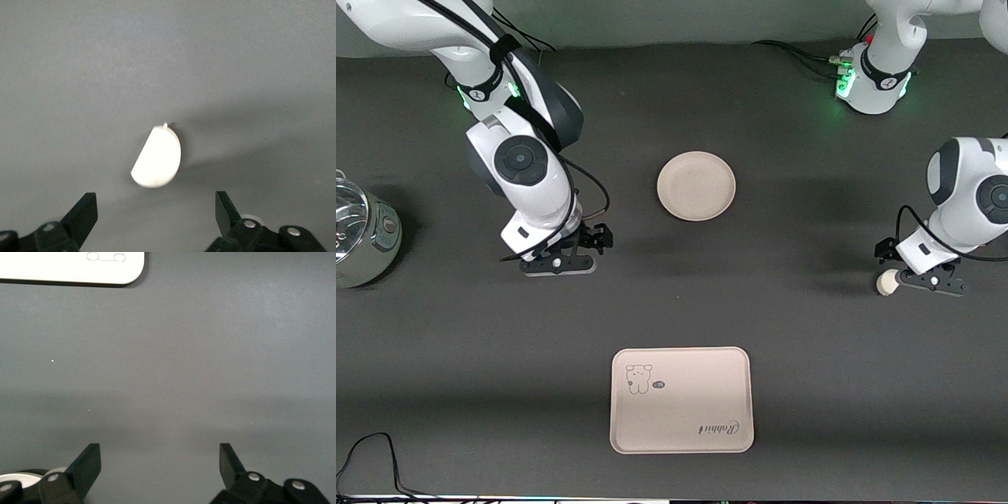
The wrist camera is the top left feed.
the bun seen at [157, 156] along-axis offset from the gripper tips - 6.0 centimetres
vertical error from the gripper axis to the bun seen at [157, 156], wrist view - up by 2.6 centimetres
